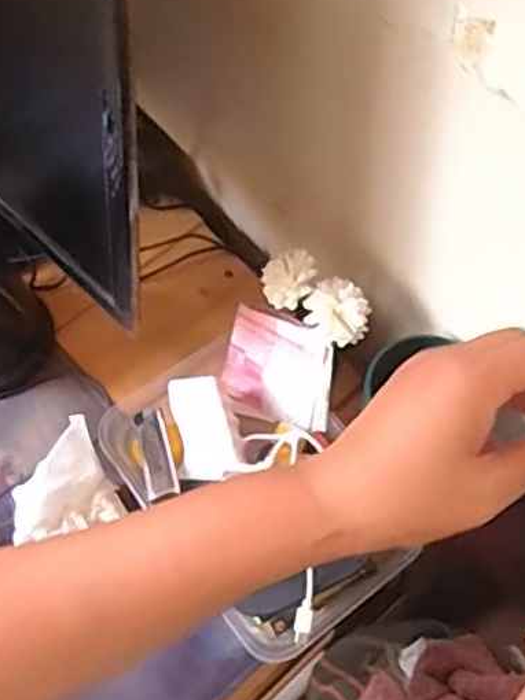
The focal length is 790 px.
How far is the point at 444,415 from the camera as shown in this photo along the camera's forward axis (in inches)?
12.37

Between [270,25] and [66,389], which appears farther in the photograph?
[66,389]

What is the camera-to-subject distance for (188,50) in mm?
592

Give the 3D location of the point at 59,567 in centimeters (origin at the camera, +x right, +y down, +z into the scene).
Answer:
(-7.9, 8.6, 30.9)

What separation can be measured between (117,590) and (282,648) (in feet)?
0.677

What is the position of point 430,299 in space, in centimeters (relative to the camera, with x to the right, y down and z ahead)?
(10.2, -3.0, 47.5)

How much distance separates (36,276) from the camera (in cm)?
64.6

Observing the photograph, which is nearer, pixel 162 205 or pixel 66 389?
pixel 66 389

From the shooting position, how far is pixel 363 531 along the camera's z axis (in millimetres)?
312

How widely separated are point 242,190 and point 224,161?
1.06 inches

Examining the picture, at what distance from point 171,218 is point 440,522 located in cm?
41.7

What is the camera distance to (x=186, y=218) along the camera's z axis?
665 millimetres

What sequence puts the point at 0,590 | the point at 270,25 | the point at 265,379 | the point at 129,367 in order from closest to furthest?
1. the point at 0,590
2. the point at 270,25
3. the point at 265,379
4. the point at 129,367

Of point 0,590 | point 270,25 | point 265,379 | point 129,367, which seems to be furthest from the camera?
point 129,367

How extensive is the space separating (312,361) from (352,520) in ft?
0.770

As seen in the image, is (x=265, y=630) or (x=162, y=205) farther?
(x=162, y=205)

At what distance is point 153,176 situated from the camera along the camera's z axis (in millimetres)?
703

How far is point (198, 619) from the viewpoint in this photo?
325mm

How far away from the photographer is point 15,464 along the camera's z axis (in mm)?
577

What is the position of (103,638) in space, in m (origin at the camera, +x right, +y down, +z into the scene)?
(-0.063, 0.115, 0.310)

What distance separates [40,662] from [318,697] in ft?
1.418

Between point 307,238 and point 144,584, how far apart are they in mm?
332

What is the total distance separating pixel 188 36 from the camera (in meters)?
0.580
